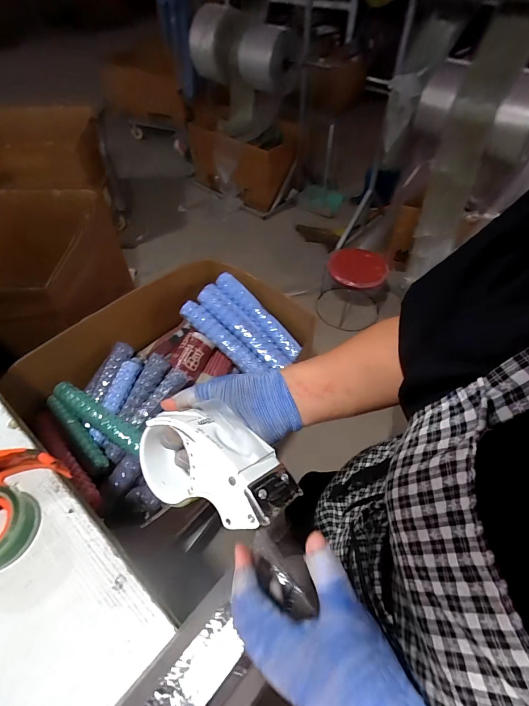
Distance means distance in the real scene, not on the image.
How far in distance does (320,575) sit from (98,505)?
69.5 cm

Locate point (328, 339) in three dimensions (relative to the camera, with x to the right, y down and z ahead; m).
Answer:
(0.354, -0.073, 1.832)

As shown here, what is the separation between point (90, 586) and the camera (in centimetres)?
41.6

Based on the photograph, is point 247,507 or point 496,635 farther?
point 247,507

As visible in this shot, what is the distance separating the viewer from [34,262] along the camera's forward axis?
1.37 meters

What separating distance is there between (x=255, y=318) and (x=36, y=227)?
948 millimetres

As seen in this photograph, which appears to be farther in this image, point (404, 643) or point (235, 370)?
point (235, 370)

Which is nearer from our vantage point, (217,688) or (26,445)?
(217,688)

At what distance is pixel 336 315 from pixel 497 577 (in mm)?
1674

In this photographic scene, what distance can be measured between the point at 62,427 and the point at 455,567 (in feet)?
3.33

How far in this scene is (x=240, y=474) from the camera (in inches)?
10.86

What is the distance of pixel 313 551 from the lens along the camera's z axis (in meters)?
0.25

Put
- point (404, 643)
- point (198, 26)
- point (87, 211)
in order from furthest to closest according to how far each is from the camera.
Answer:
point (198, 26) → point (87, 211) → point (404, 643)

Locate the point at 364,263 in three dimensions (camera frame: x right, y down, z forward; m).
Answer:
(0.487, -0.437, 1.633)

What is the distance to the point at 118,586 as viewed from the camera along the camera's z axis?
0.41 metres

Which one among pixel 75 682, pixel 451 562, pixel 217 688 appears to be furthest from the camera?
pixel 75 682

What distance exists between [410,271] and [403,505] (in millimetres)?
1980

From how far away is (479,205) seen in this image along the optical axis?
172.4 cm

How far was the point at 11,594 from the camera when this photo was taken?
0.41 meters

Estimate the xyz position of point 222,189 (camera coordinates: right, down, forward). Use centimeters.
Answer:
(-30.6, -118.1, 241.6)

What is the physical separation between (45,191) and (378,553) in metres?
1.57

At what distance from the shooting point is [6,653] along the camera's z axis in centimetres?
38.4

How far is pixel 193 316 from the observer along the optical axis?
107.7 centimetres
